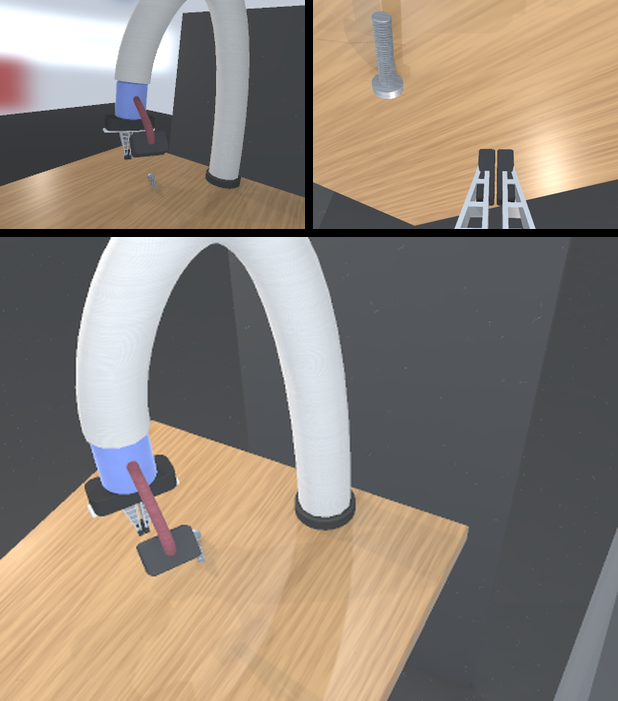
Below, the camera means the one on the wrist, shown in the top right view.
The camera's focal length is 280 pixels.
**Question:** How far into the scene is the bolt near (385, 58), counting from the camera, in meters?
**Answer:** About 0.165 m

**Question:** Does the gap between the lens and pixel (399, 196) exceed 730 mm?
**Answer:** No

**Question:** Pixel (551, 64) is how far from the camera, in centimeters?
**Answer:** About 17.3 cm

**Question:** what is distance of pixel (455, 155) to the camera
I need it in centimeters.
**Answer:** About 26.4 cm

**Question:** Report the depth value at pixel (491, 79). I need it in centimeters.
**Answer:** About 18.7 cm

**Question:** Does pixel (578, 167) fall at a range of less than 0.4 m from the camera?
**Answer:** Yes

